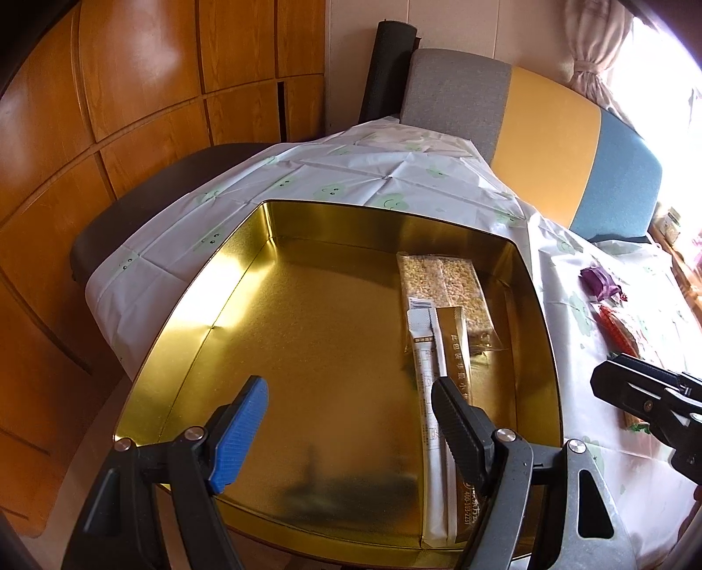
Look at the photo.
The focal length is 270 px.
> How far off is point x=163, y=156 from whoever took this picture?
56.2 cm
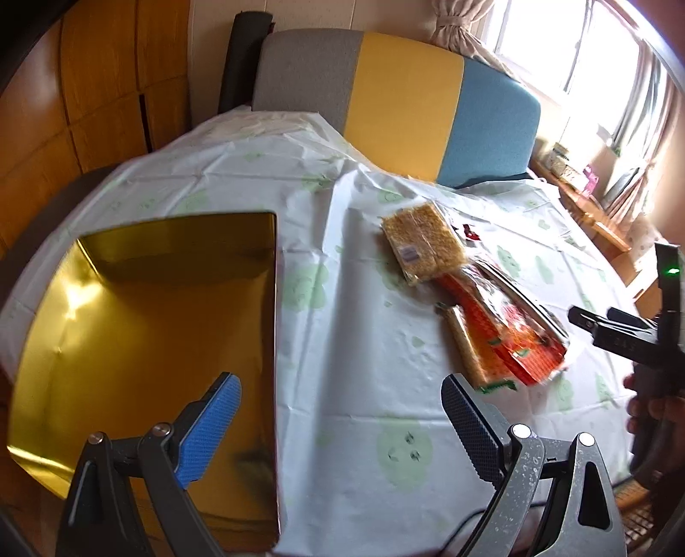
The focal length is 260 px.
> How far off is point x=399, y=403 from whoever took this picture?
19.8 cm
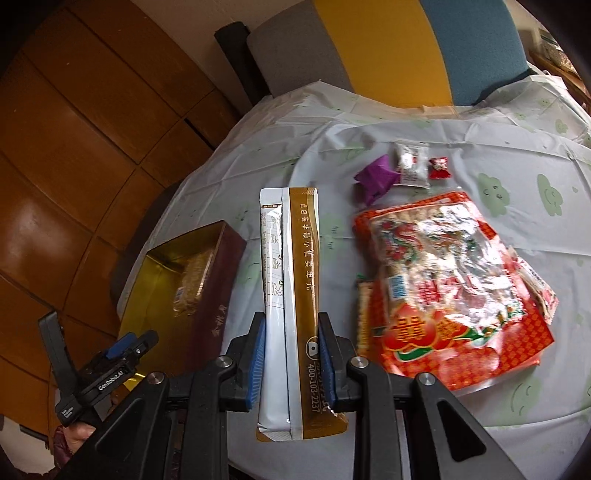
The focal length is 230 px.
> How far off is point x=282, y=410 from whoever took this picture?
8.9 cm
